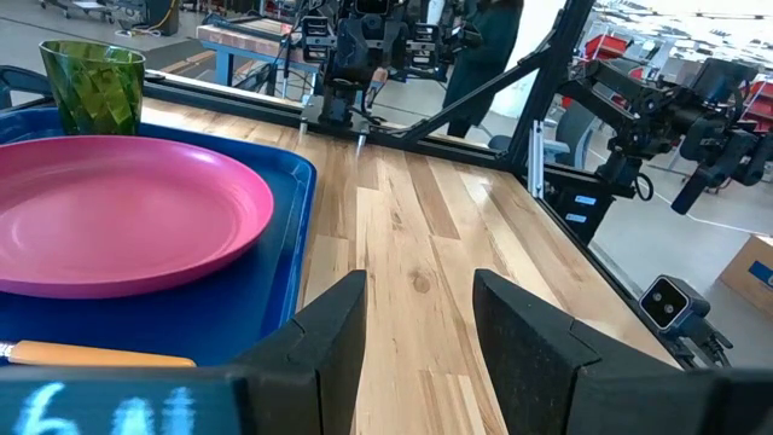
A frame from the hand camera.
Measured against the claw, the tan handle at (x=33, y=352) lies left.
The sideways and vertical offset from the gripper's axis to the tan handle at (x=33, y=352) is 0.21 metres to the left and 0.09 metres down.
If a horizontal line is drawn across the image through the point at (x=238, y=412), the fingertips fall above it.
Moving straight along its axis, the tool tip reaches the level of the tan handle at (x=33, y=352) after 0.08 metres.
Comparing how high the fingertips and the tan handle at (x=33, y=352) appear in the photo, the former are higher.
